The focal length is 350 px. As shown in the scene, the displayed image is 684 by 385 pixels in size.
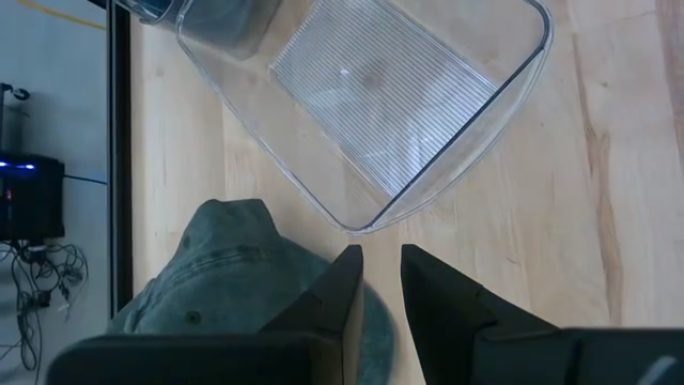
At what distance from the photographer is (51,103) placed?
2185mm

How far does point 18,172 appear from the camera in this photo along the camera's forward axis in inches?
74.75

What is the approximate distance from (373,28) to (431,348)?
299 mm

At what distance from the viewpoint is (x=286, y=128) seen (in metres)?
0.346

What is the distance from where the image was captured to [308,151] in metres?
0.334

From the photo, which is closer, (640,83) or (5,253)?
(640,83)

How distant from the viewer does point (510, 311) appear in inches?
2.47

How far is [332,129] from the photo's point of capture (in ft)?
1.063

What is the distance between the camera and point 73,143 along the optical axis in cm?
206.2

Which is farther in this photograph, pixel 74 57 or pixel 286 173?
pixel 74 57

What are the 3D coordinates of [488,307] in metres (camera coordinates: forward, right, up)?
(0.064, 0.027, -0.021)

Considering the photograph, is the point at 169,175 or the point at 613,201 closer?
the point at 613,201

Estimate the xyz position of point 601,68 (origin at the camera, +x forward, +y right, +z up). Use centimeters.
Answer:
(23.7, 17.8, 8.8)

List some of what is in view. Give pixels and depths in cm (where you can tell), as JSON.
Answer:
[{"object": "green hat", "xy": [231, 279], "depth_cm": 23.5}, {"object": "clear plastic bin", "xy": [416, 118]}]

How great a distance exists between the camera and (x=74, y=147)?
2056 millimetres

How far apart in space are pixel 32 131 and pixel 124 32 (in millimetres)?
2534

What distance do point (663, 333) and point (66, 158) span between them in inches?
105.69

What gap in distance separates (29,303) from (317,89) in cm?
278.4
